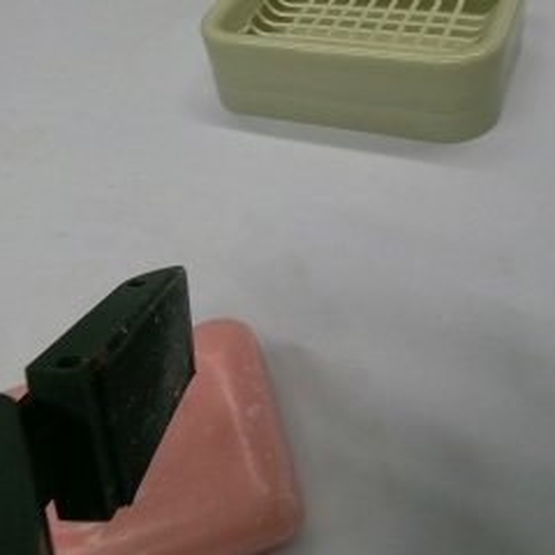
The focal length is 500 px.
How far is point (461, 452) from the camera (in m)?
0.126
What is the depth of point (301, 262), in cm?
16.7
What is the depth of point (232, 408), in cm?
11.4
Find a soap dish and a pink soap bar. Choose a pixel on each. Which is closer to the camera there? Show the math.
Soap dish: at (378, 65), depth: about 17.5 cm
Pink soap bar: at (218, 502), depth: about 10.4 cm
Compare the depths: 10.4 < 17.5
Closer: pink soap bar
